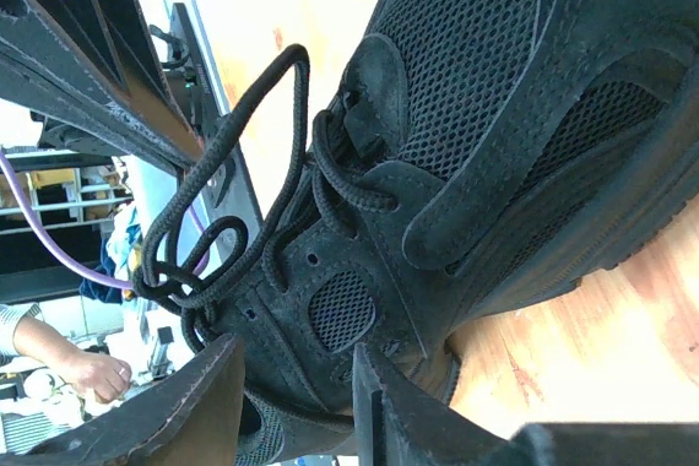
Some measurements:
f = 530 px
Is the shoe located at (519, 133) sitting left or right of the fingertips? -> right
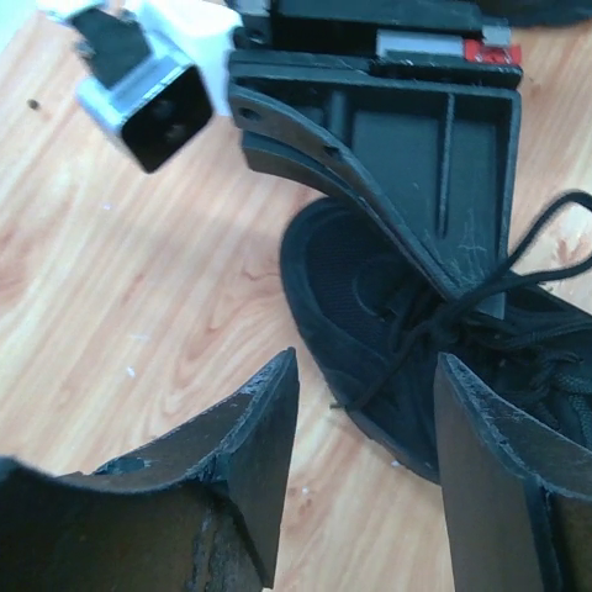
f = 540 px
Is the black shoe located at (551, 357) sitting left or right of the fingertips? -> right
